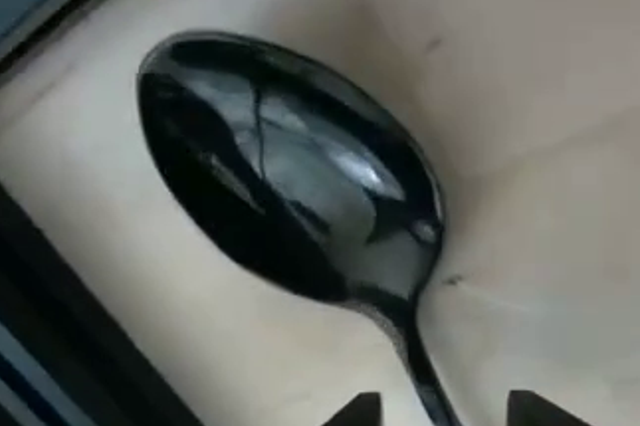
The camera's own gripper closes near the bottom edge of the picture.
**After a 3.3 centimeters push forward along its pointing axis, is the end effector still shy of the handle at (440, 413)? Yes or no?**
no

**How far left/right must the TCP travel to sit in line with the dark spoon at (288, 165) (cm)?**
2.4 left

